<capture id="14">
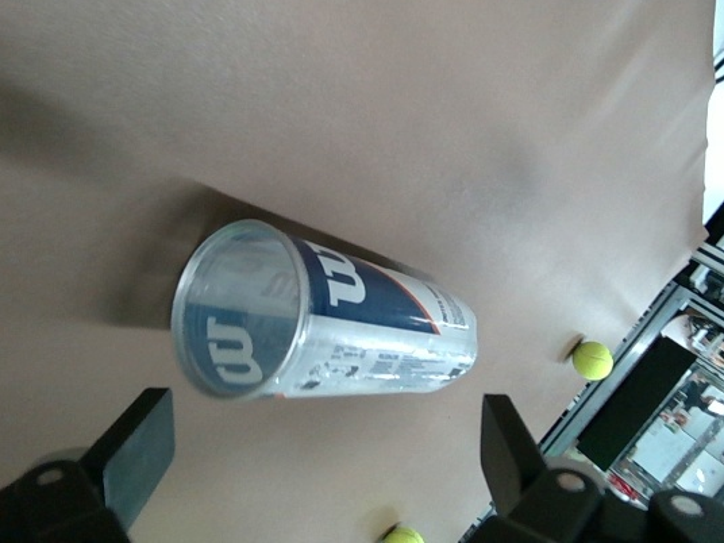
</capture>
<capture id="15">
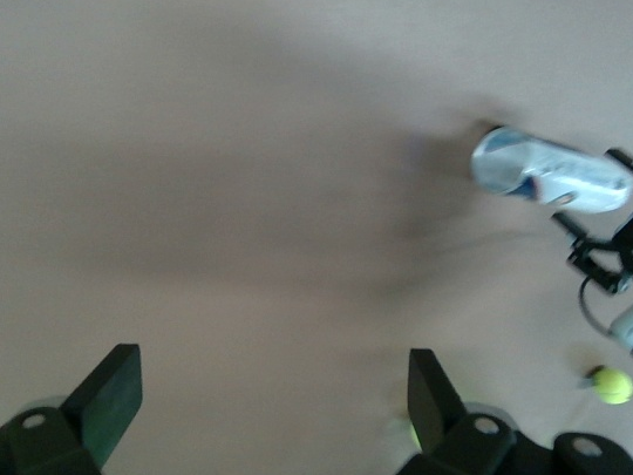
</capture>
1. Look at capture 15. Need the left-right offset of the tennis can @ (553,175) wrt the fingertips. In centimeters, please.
Right: 28 cm.
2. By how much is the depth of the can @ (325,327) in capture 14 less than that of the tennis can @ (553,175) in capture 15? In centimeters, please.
26 cm.
